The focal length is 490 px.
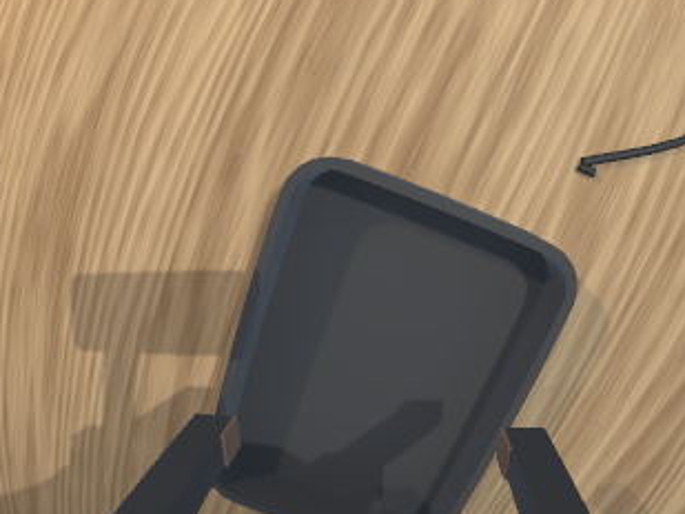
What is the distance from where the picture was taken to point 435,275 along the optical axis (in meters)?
0.213

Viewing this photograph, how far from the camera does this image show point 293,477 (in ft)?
0.797

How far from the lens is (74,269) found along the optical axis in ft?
0.786

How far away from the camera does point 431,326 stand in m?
0.217

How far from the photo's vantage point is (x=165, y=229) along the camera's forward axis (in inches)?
8.99

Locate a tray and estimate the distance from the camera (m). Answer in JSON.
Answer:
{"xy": [384, 355], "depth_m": 0.223}

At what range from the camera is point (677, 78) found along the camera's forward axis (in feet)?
0.599

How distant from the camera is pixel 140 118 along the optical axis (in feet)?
0.720

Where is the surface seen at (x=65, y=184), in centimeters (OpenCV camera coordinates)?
(-14.9, -4.1, 23.1)

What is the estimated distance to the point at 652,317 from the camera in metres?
0.205

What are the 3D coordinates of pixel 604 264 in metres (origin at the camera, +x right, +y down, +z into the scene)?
(0.122, 0.002, 0.204)
